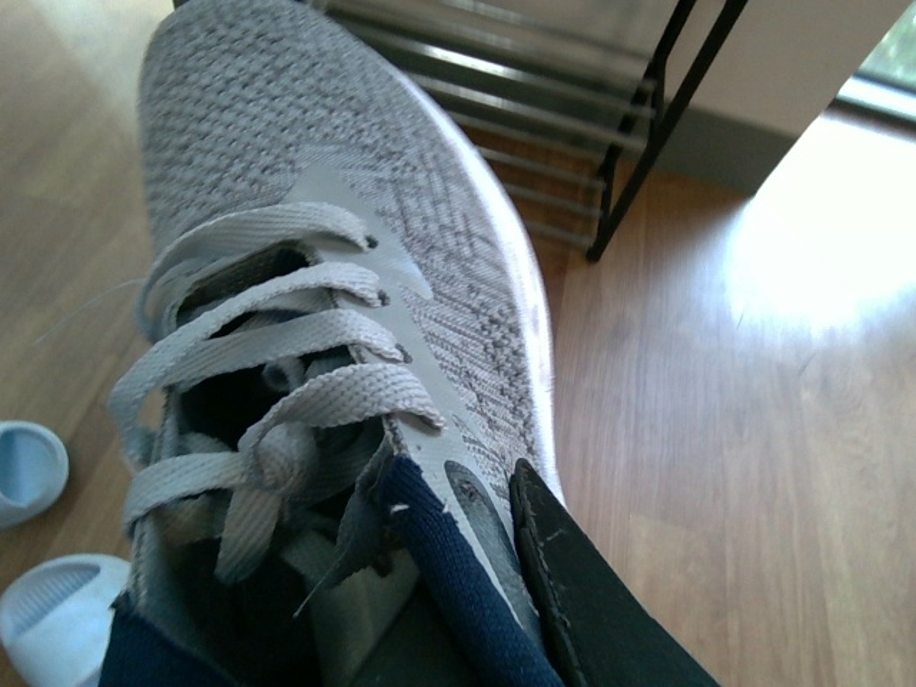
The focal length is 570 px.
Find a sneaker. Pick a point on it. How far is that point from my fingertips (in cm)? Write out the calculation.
Where the fingertips would meet: at (503, 478), depth ≈ 10.0 cm
Sneaker: at (367, 494), depth ≈ 7.7 cm
Ahead = object depth - fingertip depth = 7.7 - 10.0 = -2.3 cm
Right of the fingertips ≈ -2.0 cm
Down from the fingertips ≈ -0.3 cm
Straight-line distance = √(ahead² + right² + down²) = √((-2.3)² + (-2.0)² + (-0.3)²) = 3.1 cm
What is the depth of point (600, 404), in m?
0.676
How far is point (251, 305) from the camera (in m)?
0.097
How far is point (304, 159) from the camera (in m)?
0.137
